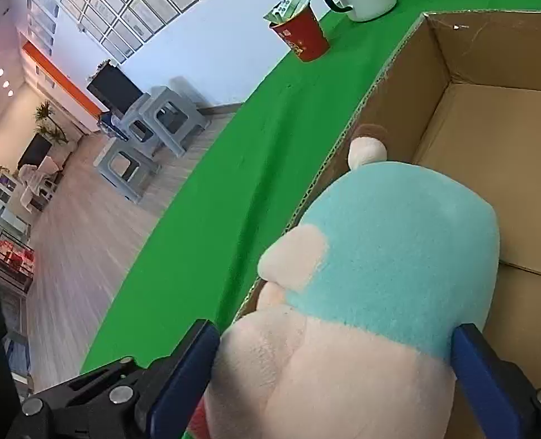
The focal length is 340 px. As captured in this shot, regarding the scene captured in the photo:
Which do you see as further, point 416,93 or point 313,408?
point 416,93

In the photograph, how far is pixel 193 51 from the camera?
2.039 m

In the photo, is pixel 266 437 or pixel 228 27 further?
pixel 228 27

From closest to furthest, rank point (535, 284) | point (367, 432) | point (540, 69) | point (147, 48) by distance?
1. point (367, 432)
2. point (535, 284)
3. point (540, 69)
4. point (147, 48)

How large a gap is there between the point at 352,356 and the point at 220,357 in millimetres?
44

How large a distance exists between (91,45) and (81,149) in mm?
3729

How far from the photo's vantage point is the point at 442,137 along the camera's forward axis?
24.9cm

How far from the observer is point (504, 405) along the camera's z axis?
0.204 feet

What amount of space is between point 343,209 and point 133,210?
2.767 m

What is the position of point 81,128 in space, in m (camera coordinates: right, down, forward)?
(-3.829, -1.771, 5.944)

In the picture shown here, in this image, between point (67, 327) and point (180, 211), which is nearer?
point (180, 211)

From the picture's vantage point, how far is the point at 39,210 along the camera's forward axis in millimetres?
6166

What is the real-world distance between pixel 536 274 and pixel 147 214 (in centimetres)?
248.9

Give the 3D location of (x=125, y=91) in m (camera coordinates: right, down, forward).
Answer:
(-1.522, -1.283, 3.126)

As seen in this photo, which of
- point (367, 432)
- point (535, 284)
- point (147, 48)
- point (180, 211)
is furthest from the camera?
point (147, 48)

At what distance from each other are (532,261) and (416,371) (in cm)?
12.4

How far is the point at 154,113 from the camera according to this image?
2.533 metres

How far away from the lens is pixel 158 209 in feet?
7.638

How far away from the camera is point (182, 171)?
242.8cm

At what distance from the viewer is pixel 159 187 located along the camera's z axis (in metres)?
2.531

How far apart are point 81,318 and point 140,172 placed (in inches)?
51.01

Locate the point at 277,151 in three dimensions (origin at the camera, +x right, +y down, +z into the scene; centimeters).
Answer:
(0.7, -8.4, 42.0)

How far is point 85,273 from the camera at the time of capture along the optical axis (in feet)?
8.809
